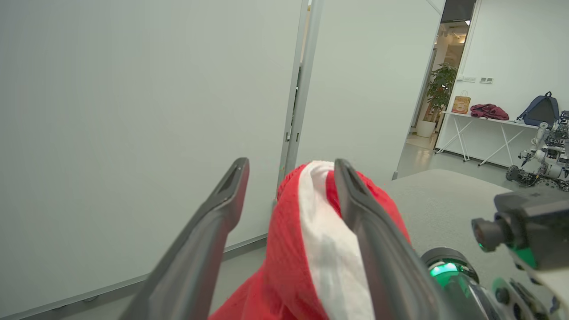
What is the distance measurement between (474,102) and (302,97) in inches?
151.20

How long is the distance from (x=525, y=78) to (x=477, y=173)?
147.9 centimetres

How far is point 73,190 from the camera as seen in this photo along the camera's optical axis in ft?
1.489

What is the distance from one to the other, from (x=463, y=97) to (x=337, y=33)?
363.6 centimetres

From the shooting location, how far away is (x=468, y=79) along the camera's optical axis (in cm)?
329.0

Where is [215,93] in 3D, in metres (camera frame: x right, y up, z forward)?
(-0.188, 0.160, 0.585)

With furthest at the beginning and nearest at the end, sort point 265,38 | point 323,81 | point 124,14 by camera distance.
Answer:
1. point 323,81
2. point 265,38
3. point 124,14

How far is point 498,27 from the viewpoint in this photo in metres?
2.936

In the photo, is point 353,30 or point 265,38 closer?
point 265,38

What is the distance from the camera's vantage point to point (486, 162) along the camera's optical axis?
321.7cm

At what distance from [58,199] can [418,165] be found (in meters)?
3.280

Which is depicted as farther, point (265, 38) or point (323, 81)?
point (323, 81)

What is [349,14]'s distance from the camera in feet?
2.549

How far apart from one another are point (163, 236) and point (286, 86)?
1.963ft

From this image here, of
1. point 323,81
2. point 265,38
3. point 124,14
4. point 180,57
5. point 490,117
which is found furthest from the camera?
point 490,117

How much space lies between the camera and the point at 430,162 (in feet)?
9.899

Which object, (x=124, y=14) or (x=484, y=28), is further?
(x=484, y=28)

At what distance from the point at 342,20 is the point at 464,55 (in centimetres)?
374.0

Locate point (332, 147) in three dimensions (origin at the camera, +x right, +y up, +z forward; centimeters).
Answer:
(21.6, 2.1, 97.1)

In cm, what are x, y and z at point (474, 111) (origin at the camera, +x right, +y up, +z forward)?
(286.2, 61.0, 316.1)

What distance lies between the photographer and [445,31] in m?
3.825

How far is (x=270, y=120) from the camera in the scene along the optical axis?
727 mm

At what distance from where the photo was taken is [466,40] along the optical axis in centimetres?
322.0
